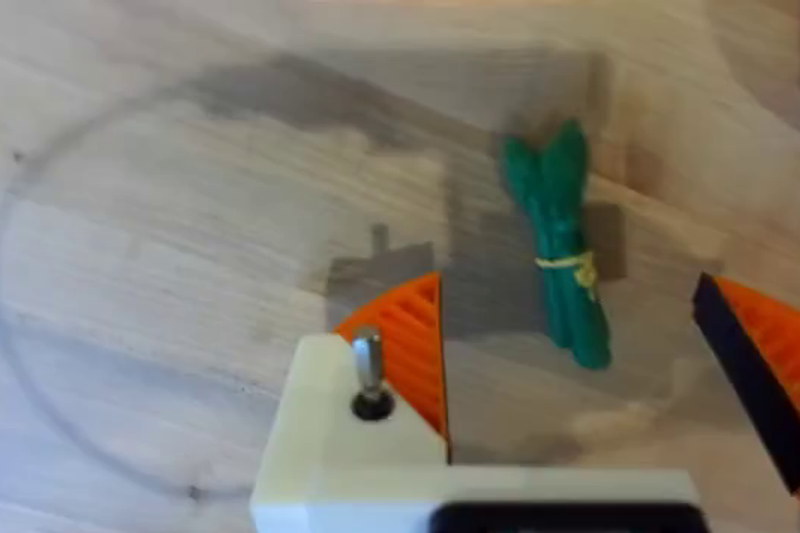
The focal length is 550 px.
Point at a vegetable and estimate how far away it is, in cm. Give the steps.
Position in the image: (559, 238)
Edge pixels: (543, 147), (566, 348)
Apparent size = sqrt((566 - 543)**2 + (348 - 147)**2) = 202 px
Real size ~ 8.5 cm
Distance = focal length * real size / apparent size = 550 * 8.5 / 202 = 23.1 cm
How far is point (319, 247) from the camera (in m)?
0.231
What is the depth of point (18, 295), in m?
0.222
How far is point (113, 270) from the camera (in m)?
0.223
